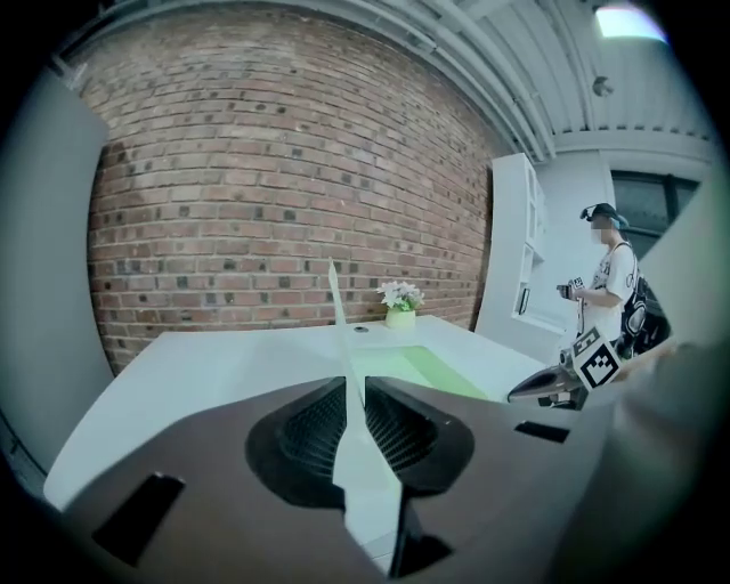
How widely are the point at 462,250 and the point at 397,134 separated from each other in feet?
2.54

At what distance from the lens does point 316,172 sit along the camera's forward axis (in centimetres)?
54.3

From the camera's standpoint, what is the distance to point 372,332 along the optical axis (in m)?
0.65

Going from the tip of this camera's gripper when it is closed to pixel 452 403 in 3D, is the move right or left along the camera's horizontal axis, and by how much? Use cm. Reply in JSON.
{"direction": "right", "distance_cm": 3.1}

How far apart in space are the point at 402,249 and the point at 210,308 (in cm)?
81.5

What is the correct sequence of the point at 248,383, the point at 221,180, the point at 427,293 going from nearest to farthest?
the point at 248,383 < the point at 221,180 < the point at 427,293

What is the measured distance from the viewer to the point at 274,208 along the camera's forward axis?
20.20 inches

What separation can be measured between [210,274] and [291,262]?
0.28 m

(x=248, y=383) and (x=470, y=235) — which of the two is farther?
(x=470, y=235)

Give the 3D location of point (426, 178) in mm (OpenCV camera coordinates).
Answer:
(333, -583, 763)

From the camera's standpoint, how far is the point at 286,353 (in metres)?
0.45

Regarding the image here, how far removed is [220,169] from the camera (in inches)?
15.66

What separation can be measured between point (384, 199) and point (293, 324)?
2.108 feet

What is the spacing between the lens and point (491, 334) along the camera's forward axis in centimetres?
106.8

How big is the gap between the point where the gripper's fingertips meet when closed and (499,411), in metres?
0.08

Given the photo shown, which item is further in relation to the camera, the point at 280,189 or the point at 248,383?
the point at 280,189

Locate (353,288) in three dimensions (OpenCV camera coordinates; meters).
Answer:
(-0.034, -0.014, 0.711)

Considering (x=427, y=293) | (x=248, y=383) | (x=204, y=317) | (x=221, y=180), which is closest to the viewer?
(x=248, y=383)

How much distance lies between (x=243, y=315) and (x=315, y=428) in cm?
61.7

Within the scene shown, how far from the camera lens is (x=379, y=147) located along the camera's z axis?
620 millimetres

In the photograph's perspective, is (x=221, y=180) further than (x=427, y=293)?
No

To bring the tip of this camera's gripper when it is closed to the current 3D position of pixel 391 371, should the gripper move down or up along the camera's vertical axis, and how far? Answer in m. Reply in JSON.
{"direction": "down", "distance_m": 0.152}

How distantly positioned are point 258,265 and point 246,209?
7.57 inches

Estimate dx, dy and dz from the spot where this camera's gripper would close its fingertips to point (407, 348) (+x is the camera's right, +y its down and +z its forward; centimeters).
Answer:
(12.1, 10.5, 34.6)

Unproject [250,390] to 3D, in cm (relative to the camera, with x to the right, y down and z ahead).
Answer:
(-23.1, 20.7, 29.3)

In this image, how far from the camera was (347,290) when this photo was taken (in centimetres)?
70.1

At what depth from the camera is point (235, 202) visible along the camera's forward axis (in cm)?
45.1
